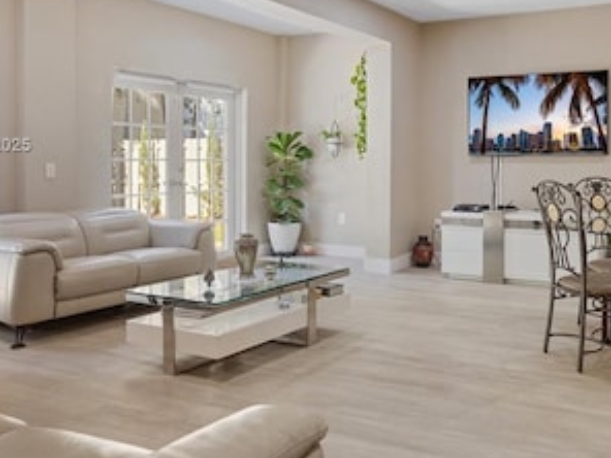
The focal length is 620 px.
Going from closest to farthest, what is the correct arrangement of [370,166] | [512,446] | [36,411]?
[512,446] < [36,411] < [370,166]

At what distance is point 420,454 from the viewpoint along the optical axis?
2.58m

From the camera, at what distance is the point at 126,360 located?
4018mm

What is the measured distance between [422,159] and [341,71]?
150 cm

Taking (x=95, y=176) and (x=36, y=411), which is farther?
(x=95, y=176)

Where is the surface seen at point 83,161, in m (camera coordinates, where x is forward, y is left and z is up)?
(5.81, 1.85, 0.61)

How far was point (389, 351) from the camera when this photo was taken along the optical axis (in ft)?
12.8

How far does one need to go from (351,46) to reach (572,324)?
4.24 metres

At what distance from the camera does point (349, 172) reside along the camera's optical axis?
7351mm

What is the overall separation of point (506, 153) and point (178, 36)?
3.54 m

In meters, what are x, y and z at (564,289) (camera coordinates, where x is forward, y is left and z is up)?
(3.54, -1.53, -0.37)

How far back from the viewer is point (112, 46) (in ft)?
19.3

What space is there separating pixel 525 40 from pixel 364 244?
2954mm

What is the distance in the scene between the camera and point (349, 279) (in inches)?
239

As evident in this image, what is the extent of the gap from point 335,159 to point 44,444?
5856 mm

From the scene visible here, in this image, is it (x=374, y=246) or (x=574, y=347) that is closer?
(x=574, y=347)

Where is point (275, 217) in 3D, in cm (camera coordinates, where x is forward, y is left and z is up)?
(766, 31, 16)

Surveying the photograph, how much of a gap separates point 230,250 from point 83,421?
425 centimetres

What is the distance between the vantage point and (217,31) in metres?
6.86

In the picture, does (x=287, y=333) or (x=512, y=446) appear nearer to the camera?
(x=512, y=446)

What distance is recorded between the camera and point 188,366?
3860 millimetres

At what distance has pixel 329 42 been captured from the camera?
7265 millimetres

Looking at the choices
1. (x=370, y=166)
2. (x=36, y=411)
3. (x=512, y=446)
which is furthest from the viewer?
(x=370, y=166)
